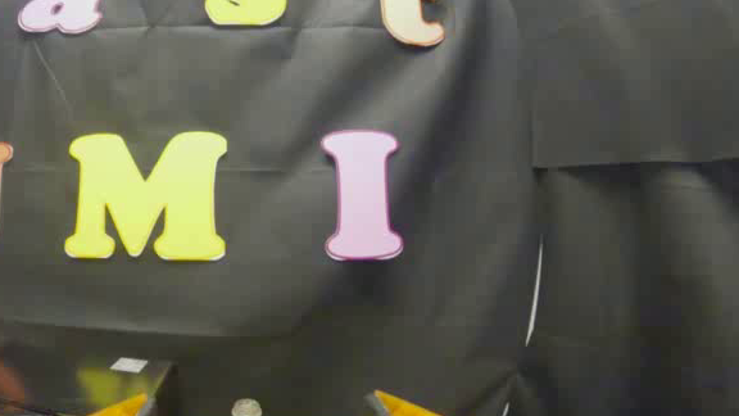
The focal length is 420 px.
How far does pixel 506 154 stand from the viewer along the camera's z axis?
0.968 metres

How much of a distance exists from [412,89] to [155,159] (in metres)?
0.616

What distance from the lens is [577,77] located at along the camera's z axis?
2.698 ft

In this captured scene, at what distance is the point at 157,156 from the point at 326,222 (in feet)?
1.313

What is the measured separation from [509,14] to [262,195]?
933 mm

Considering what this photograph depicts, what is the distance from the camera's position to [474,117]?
97.1 cm

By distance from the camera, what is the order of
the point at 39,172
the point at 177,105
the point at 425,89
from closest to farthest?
1. the point at 39,172
2. the point at 177,105
3. the point at 425,89

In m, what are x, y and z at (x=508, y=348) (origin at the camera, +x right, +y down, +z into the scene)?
(0.366, 0.372, 0.923)

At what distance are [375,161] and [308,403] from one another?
623mm

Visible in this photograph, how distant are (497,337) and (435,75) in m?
0.718

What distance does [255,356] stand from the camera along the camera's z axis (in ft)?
2.587

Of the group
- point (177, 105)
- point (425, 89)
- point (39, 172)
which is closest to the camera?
point (39, 172)

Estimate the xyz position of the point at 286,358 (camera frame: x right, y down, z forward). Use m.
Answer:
(-0.163, 0.362, 0.804)

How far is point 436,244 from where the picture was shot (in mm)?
907

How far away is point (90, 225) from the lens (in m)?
0.707

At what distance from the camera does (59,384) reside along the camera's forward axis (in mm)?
395

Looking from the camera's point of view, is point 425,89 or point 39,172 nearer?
point 39,172

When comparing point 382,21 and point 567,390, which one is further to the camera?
point 382,21

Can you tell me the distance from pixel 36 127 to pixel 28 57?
23.0 cm

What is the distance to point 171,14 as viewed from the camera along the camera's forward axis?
0.841 m

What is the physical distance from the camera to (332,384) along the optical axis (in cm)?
82.4

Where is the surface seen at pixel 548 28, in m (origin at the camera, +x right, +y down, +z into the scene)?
(0.503, -0.520, 0.895)
